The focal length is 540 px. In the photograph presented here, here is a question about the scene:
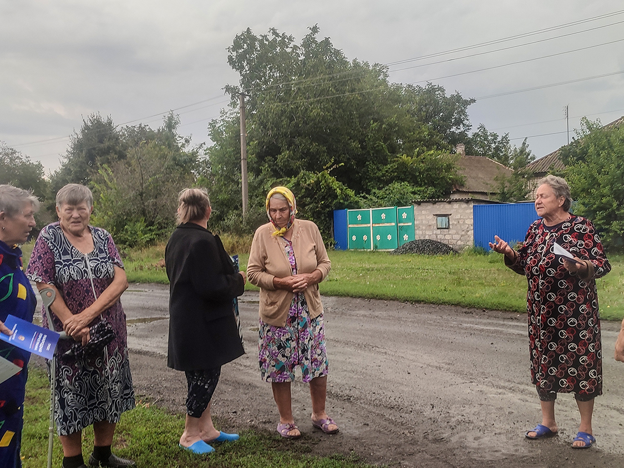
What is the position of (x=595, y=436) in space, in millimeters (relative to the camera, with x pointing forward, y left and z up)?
(4125, -2215, -1584)

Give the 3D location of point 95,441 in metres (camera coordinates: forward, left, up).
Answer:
(3.94, 1.55, -1.48)

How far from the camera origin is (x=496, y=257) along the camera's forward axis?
63.5 feet

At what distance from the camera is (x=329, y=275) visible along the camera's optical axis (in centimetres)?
1533

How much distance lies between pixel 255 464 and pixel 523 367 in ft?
11.6

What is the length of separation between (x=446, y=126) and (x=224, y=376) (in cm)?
5345

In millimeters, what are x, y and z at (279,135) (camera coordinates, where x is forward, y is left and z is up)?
(31032, 1828, 5643)

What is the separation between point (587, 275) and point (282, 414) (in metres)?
2.62

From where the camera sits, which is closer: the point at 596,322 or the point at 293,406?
the point at 596,322

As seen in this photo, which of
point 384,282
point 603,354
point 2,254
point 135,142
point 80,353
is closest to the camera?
point 2,254

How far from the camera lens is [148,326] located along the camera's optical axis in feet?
31.3

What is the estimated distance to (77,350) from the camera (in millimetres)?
3674

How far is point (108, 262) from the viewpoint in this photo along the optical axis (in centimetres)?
396

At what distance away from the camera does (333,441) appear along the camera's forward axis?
14.0 ft

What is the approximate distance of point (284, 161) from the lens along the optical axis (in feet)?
100

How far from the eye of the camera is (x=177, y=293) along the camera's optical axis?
13.6ft

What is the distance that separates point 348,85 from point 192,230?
1147 inches

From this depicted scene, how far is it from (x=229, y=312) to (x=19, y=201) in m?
1.66

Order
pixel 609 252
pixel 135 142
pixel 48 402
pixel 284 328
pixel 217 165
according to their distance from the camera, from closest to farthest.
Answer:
1. pixel 284 328
2. pixel 48 402
3. pixel 609 252
4. pixel 217 165
5. pixel 135 142

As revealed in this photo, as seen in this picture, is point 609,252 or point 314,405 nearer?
point 314,405

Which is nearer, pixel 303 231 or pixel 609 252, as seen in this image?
pixel 303 231

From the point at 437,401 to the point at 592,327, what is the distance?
1668mm

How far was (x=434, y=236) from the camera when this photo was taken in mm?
24558
